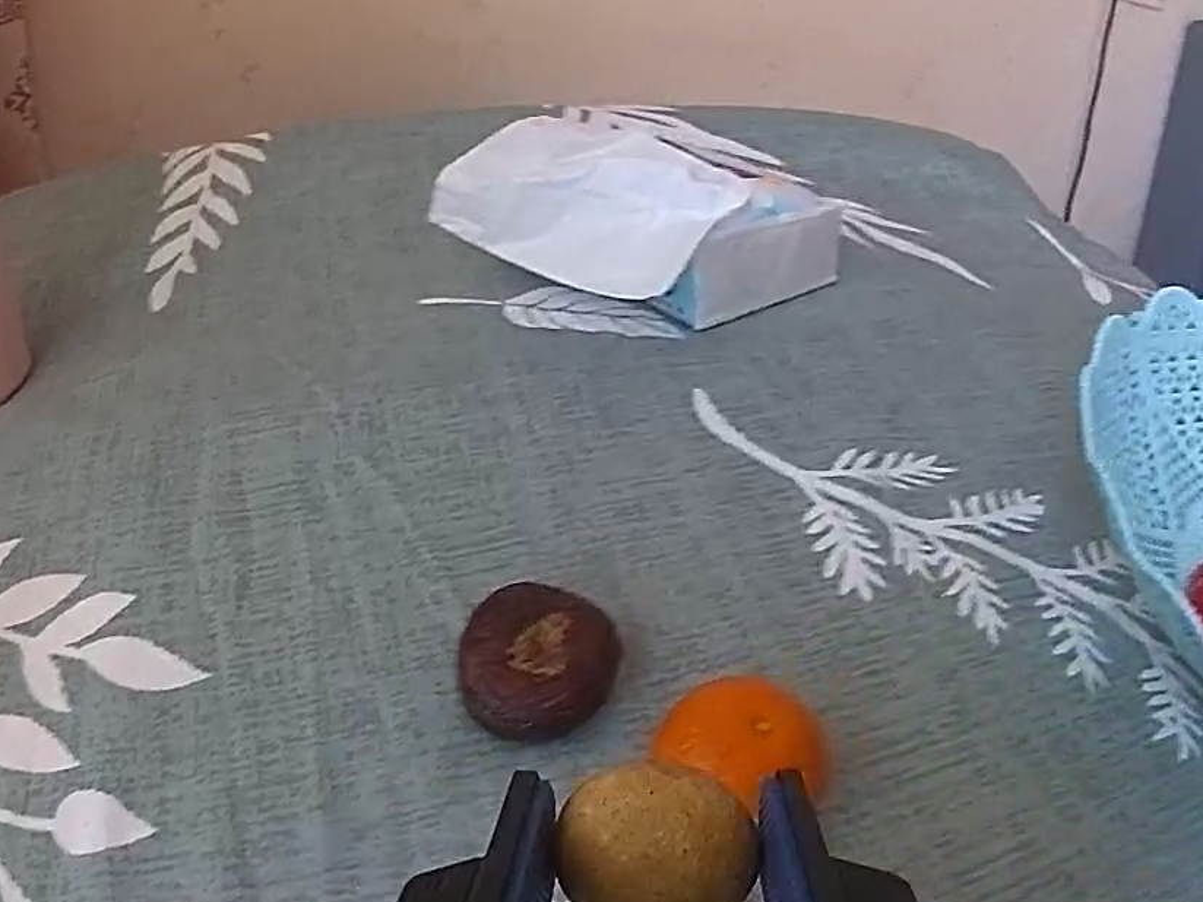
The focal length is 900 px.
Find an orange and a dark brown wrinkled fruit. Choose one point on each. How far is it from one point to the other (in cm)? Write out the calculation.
Orange: pixel (740, 737), depth ≈ 18.7 cm
Dark brown wrinkled fruit: pixel (538, 660), depth ≈ 21.1 cm
Difference in the image plane ≈ 4.7 cm
Depth difference = 21.1 - 18.7 = 2.4 cm
Total distance = sqrt(difference in the image plane^2 + depth difference^2) = sqrt(4.7^2 + 2.4^2) = 5.3 cm
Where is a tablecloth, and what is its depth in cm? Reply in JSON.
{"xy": [316, 510], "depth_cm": 26.8}
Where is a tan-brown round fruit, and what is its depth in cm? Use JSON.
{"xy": [655, 850], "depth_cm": 11.3}
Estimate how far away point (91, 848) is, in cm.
17.8
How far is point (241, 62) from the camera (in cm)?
85.0
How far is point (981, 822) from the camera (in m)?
0.206
